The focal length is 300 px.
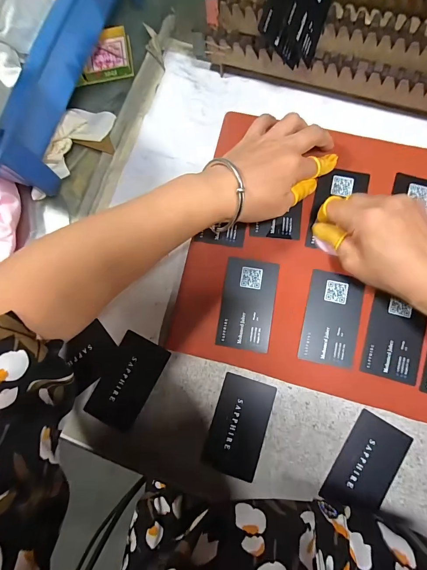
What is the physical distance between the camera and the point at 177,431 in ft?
0.933

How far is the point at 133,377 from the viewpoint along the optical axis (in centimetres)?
29.6

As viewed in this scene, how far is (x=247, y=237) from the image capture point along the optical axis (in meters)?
0.303

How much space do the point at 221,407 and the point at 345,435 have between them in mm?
117

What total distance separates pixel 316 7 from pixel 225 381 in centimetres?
36.0

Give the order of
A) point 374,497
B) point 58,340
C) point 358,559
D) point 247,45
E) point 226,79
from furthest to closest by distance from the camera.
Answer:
1. point 226,79
2. point 247,45
3. point 374,497
4. point 58,340
5. point 358,559

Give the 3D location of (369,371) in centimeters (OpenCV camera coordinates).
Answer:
(14.4, 7.9, 27.6)

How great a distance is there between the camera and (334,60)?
0.929 ft

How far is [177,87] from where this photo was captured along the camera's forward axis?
34.1cm

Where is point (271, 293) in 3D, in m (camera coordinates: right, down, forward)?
(0.057, 0.008, 0.292)

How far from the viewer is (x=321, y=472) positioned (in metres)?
0.274

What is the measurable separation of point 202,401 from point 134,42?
17.08 inches

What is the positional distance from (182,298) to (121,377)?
9.7 cm

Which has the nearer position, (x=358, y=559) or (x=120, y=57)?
(x=358, y=559)

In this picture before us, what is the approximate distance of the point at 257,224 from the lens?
303 millimetres

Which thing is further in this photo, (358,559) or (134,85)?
(134,85)

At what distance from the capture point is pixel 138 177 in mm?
325

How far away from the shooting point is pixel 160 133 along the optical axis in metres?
0.334

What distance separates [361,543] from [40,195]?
41.0 cm

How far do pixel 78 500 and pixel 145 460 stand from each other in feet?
0.639

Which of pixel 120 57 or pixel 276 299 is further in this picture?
pixel 120 57

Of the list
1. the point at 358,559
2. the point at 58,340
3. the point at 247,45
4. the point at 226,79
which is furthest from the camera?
the point at 226,79

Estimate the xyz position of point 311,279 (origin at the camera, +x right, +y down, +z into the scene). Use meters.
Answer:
(0.095, -0.006, 0.291)
